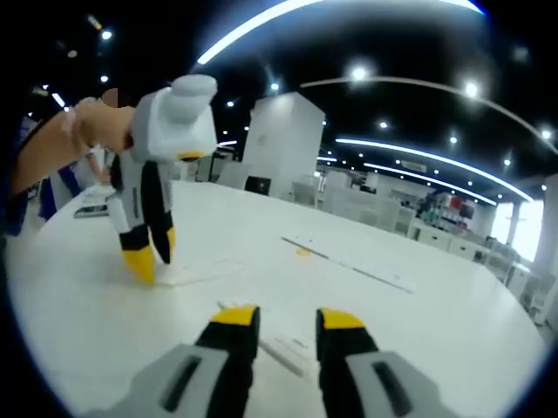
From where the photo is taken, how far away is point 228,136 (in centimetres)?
496.5

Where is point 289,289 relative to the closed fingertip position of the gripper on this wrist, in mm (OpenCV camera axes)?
(-6, 29, 93)

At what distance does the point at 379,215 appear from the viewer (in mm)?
892

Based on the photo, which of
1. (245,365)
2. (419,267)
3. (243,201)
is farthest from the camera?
(243,201)

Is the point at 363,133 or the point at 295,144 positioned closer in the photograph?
the point at 295,144

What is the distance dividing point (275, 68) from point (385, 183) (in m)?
4.552

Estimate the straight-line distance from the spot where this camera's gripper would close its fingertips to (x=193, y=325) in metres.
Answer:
0.097

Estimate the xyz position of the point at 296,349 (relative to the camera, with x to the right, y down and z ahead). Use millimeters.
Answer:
(9, 106, 127)

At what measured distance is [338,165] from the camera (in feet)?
17.463

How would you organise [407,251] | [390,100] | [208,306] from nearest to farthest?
[208,306], [407,251], [390,100]

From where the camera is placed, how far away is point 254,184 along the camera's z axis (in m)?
2.763

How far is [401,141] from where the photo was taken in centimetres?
374.2

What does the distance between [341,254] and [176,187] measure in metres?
1.024

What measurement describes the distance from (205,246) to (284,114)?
10.390 ft

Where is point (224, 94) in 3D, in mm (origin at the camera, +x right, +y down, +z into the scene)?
(-1324, -2828, 3156)

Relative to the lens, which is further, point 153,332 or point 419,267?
point 419,267

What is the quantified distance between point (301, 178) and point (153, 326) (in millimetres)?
3105

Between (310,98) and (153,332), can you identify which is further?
(310,98)

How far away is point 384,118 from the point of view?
3127 millimetres

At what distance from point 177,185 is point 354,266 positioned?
47.03 inches

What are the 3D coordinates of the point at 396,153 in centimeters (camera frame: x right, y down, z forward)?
(326.2, -202.4, 438.2)

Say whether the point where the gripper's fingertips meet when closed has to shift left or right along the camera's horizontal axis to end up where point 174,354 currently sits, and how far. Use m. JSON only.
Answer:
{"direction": "left", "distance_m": 0.055}

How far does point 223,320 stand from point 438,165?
6.262m

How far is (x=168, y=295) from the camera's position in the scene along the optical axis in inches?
6.05

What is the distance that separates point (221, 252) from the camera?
0.285 m

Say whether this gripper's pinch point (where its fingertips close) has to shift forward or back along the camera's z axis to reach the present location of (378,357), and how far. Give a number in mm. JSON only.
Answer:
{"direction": "back", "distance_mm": 74}

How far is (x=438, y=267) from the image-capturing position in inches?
14.81
